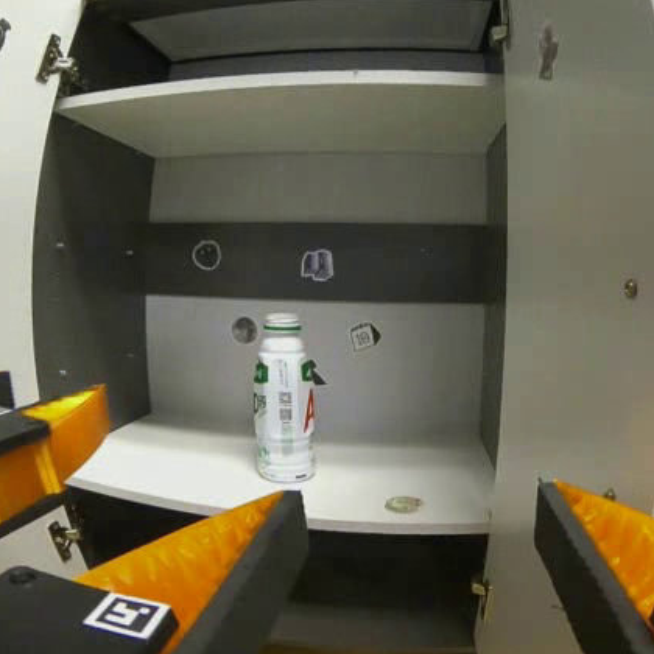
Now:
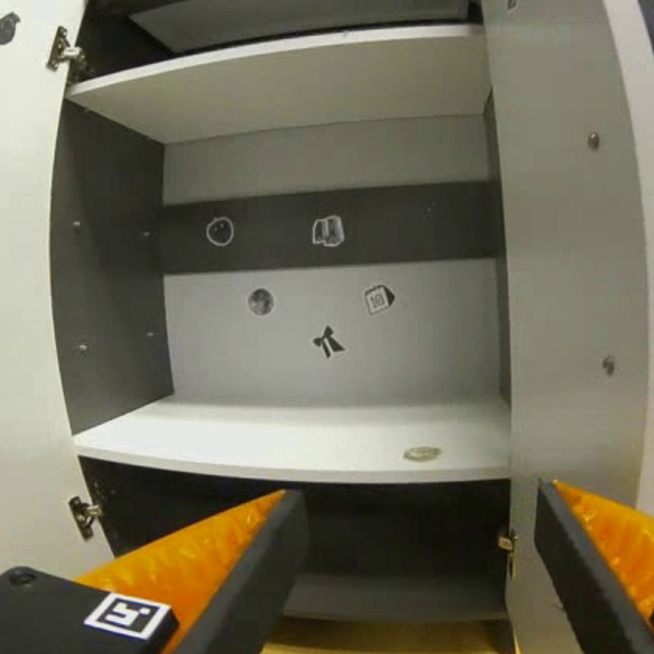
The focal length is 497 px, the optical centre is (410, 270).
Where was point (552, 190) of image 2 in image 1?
[569, 294]
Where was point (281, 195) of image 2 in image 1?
[271, 222]
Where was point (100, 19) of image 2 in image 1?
[97, 26]
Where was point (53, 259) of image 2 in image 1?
[35, 284]
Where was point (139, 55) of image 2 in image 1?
[135, 65]
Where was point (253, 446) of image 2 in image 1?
[231, 482]
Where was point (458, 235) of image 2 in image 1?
[451, 279]
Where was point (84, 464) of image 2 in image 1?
[63, 488]
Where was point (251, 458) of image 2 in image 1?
[229, 496]
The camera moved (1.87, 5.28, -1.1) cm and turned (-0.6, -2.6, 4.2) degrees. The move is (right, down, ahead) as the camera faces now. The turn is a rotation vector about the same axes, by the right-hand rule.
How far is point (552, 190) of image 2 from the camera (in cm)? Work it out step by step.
Same point in image 1: (569, 294)
Lens distortion: too large to triangulate
Depth ≈ 25.4 cm
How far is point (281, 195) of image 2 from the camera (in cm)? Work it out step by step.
Same point in image 1: (271, 222)
Lens distortion: too large to triangulate
Depth ≈ 70.7 cm
